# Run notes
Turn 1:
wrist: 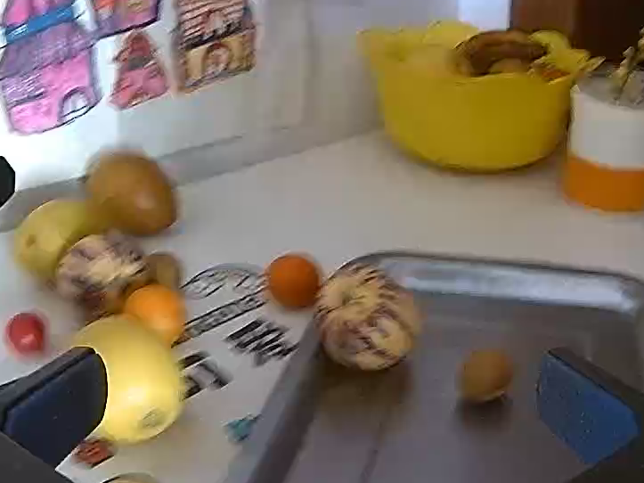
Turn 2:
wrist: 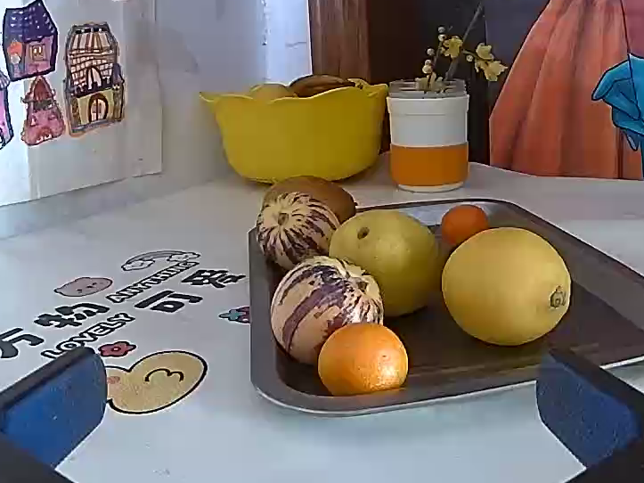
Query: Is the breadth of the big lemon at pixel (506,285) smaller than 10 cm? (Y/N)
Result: Y
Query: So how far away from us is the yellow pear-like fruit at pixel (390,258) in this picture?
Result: 30 cm
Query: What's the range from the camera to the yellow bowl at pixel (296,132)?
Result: 62 cm
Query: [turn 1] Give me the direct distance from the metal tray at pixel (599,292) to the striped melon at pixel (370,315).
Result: 16 cm
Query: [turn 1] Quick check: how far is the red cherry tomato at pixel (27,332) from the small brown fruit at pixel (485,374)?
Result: 23 cm
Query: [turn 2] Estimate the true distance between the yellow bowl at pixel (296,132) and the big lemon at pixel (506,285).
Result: 38 cm
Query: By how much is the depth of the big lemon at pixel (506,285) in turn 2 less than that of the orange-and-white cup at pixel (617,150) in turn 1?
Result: 18 cm
